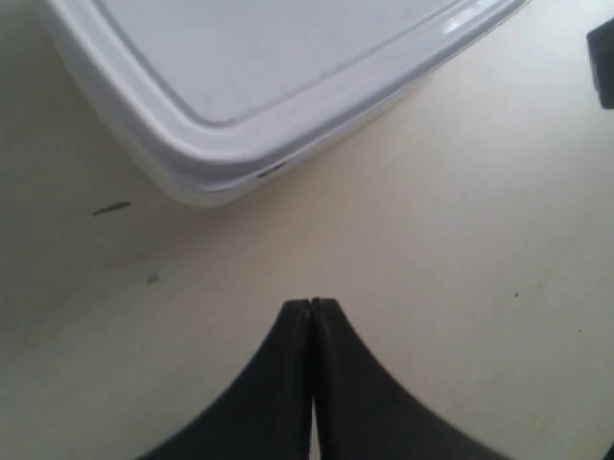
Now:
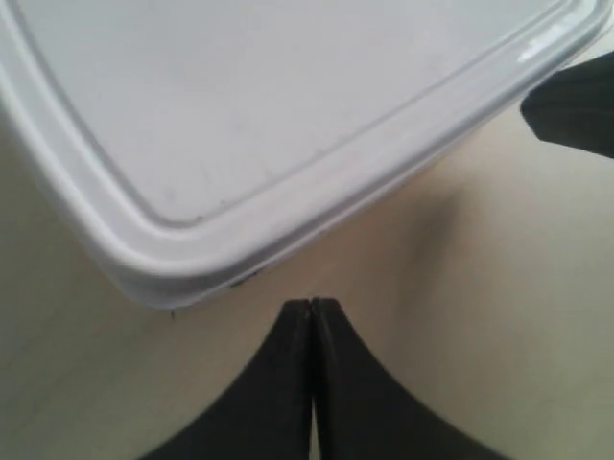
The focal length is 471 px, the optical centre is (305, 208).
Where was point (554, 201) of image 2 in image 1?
out of view
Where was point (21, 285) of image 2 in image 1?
out of view
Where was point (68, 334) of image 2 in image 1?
out of view
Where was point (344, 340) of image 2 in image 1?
on the gripper
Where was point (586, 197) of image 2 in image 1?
out of view
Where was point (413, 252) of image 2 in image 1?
out of view
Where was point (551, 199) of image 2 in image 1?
out of view
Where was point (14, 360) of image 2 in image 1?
out of view
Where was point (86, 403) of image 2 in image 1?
out of view
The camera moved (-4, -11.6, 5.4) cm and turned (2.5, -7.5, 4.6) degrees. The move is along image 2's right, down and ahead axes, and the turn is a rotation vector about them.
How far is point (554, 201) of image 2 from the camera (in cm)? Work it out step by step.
Same point in image 1: out of view, so can't triangulate
Estimated depth ≈ 20.4 cm
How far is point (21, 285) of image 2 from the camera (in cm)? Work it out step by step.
Same point in image 1: out of view, so can't triangulate
Estimated depth ≈ 16.5 cm
